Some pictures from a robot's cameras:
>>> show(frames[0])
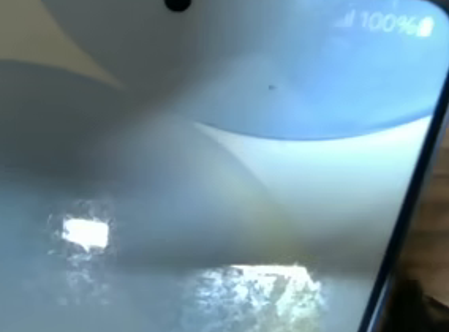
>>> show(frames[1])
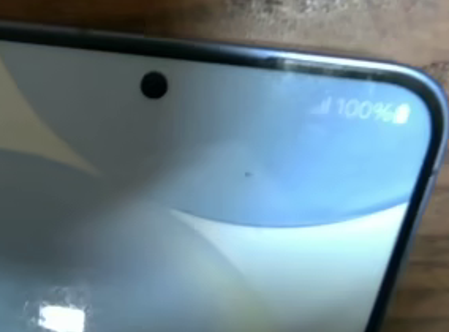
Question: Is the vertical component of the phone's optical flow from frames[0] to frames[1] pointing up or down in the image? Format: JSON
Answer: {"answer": "down"}

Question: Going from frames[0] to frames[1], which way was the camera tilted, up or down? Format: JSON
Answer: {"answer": "up"}

